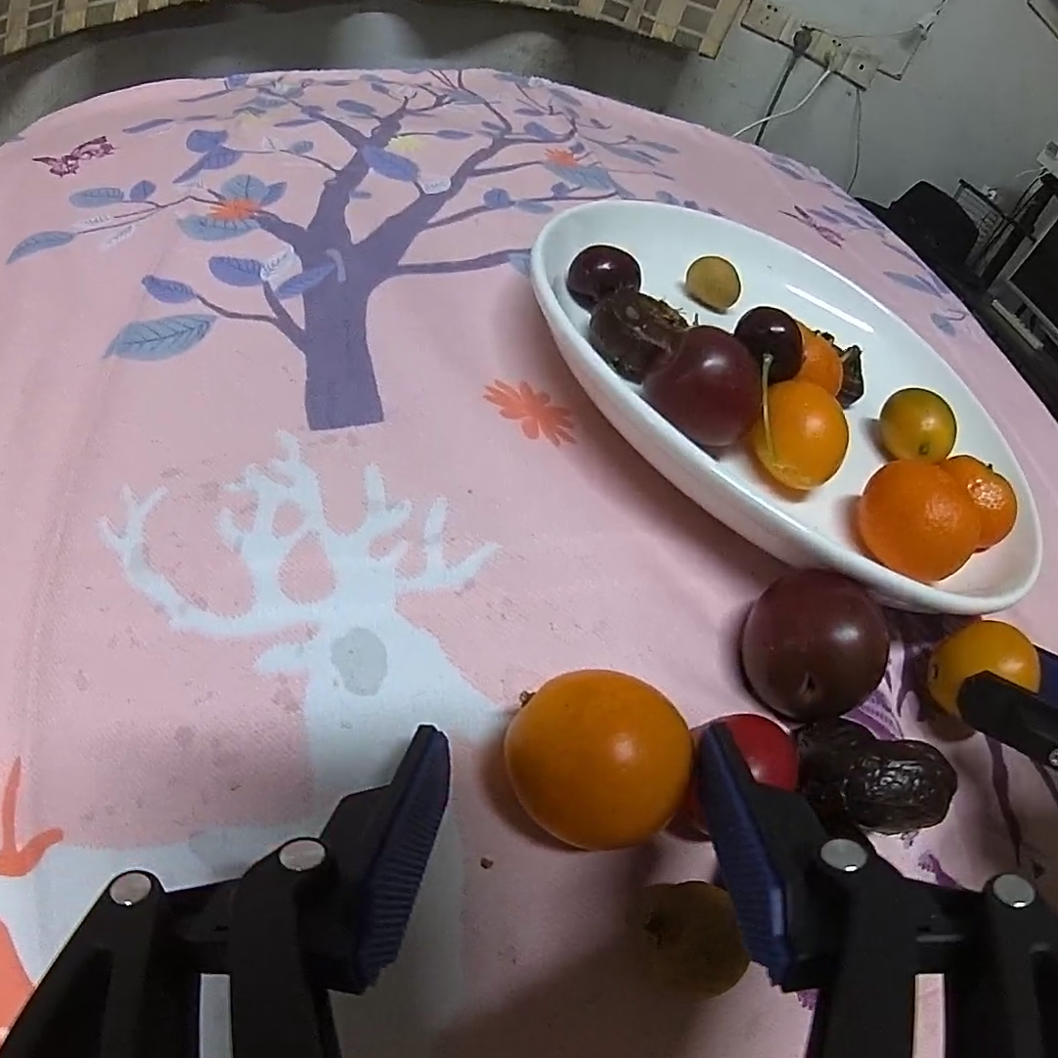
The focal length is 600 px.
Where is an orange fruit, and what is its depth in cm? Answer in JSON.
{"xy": [597, 760], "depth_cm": 10.6}
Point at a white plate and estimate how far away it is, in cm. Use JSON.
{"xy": [677, 448], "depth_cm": 15.0}
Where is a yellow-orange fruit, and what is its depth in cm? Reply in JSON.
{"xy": [984, 658], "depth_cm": 15.7}
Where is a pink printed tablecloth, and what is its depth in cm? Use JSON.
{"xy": [139, 555], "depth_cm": 12.6}
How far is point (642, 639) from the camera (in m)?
0.159
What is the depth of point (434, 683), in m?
0.137
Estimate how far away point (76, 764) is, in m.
0.096
